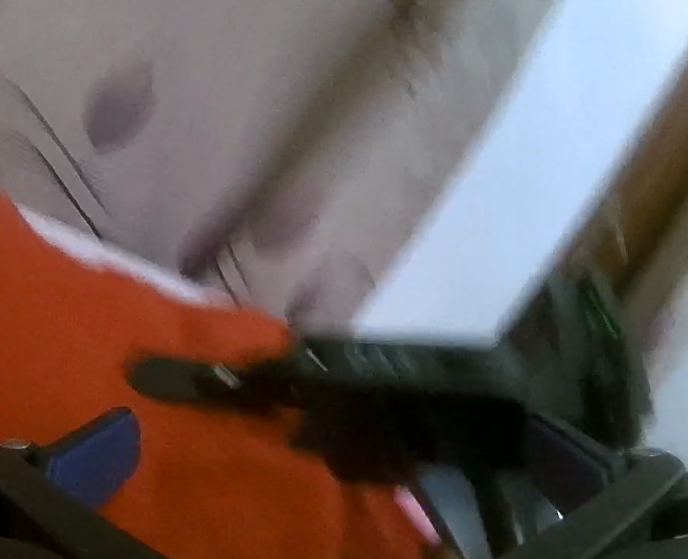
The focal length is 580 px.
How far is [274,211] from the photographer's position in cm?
54.5

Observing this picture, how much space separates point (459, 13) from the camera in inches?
20.02

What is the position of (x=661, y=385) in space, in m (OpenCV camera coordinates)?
(0.964, 0.323, 1.546)

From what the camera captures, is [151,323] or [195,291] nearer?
[151,323]

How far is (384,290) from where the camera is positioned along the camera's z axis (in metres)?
0.723

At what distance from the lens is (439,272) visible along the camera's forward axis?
787 mm

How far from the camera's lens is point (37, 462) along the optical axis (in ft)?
0.303

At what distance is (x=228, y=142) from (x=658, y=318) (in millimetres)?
1280

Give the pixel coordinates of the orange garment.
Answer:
(63, 340)

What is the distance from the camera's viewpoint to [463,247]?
0.798 m

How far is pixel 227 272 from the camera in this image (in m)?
0.549

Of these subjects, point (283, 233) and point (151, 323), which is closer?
point (151, 323)

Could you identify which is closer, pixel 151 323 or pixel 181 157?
pixel 151 323

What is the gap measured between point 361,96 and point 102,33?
25.1cm

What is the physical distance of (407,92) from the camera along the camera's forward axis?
1.753ft

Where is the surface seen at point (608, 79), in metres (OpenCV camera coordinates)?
(0.427, -0.321, 0.823)

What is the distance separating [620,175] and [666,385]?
88.5 cm

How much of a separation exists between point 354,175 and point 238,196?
11.6 centimetres
